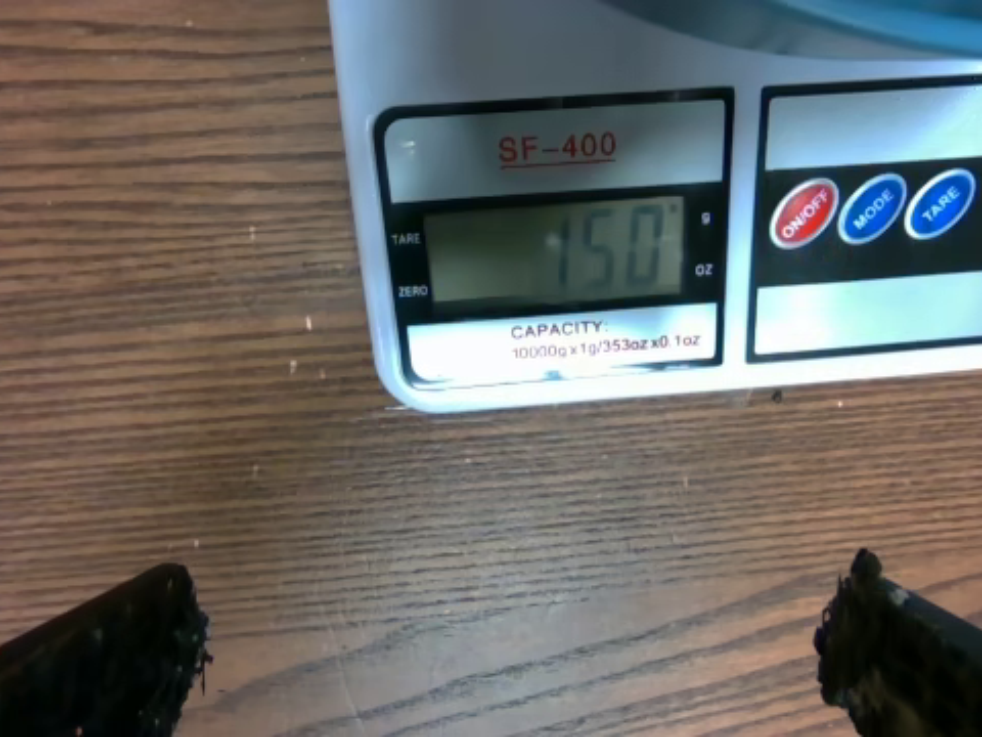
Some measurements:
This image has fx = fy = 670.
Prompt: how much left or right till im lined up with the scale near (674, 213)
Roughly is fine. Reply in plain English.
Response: 3 cm to the right, approximately.

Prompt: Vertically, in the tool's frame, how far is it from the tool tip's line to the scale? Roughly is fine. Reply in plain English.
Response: 4 cm up in the wrist view.

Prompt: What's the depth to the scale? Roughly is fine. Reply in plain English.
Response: About 13 cm from the camera.

